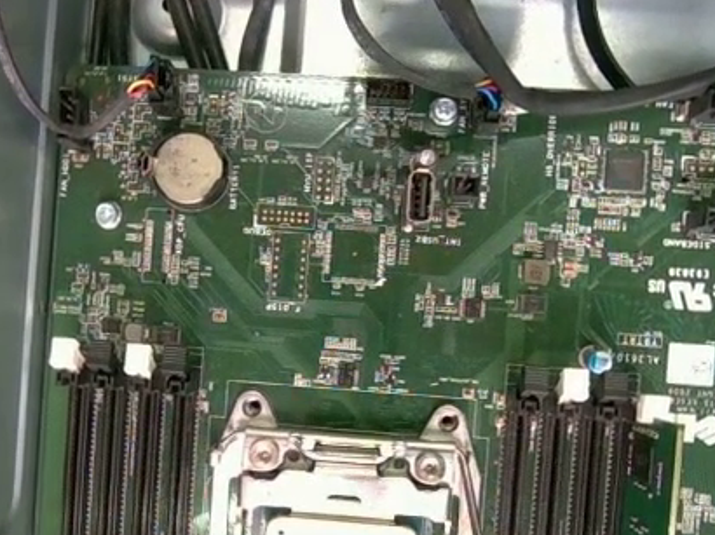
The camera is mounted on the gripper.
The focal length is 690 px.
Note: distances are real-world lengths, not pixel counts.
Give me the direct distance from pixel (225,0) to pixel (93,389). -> They're about 127 millimeters apart.
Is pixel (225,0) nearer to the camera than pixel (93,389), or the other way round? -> Pixel (93,389) is the nearer one.
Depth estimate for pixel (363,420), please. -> Its depth is about 195 millimeters.
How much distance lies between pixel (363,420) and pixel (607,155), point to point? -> ~101 millimeters
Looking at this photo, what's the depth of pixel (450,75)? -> 216 millimeters, roughly.
